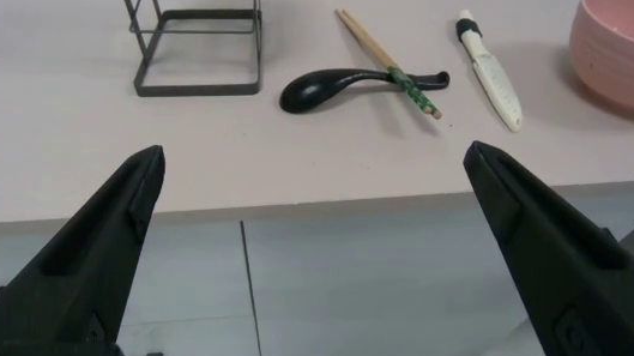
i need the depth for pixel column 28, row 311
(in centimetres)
6.6 centimetres

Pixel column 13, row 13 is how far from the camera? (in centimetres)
45.0 centimetres

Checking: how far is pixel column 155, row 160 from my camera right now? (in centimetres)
11.5 centimetres

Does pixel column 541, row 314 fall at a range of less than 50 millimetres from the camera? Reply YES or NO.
NO

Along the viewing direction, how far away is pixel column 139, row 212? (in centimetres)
10.1 centimetres

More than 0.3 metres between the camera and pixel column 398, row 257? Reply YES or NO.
YES

